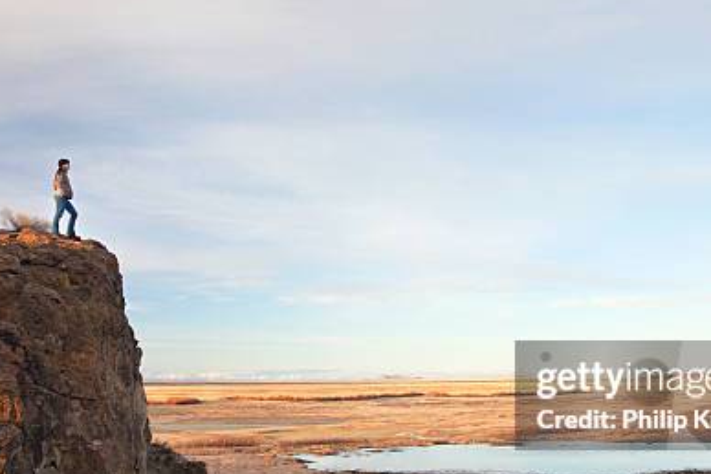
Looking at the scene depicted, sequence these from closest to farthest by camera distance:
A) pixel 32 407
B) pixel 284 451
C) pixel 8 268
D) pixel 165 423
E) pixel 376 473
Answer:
pixel 32 407, pixel 8 268, pixel 376 473, pixel 284 451, pixel 165 423

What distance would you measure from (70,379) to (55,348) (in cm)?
48

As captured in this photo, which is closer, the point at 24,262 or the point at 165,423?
the point at 24,262

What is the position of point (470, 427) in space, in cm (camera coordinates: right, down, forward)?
(1089, 1808, 6884)

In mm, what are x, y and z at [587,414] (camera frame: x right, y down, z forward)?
(24344, 18656, 75321)

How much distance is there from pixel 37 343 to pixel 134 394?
2.54 meters

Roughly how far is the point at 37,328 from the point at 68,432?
1.56 meters

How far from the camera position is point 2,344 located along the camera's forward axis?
31.3 ft

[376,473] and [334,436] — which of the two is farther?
[334,436]

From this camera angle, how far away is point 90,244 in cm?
1311

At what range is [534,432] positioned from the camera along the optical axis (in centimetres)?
6085

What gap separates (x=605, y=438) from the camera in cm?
5676

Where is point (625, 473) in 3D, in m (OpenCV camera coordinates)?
(15.38, 13.45, 40.51)

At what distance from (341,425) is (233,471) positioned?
34.5 metres

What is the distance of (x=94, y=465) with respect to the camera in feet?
32.3

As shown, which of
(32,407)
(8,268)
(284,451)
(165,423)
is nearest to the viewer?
(32,407)

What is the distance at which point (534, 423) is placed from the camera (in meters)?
69.2

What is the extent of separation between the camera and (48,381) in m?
9.80

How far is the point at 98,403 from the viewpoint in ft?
34.6

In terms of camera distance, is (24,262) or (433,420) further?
(433,420)

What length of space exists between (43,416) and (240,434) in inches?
2196

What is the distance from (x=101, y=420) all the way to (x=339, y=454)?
42156 millimetres

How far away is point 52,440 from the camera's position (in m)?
9.32
